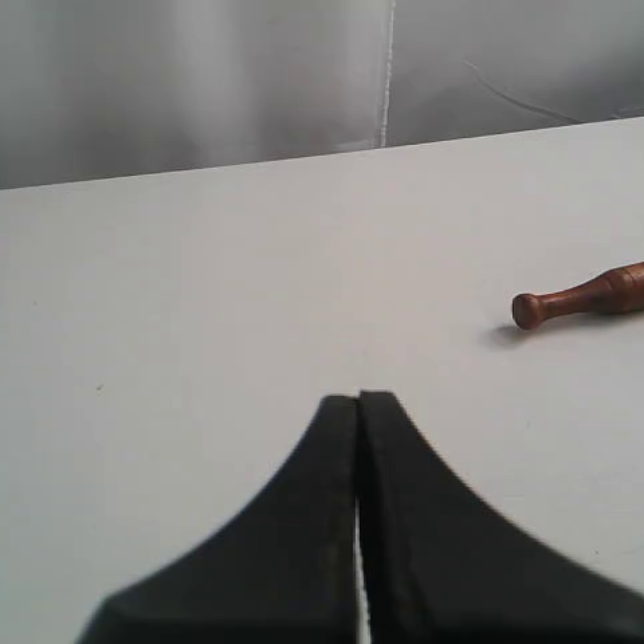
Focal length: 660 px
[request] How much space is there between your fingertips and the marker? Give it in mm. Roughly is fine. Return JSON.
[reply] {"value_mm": null}
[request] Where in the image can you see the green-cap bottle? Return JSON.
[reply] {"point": null}
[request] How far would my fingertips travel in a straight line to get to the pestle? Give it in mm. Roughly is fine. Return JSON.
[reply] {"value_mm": 331}
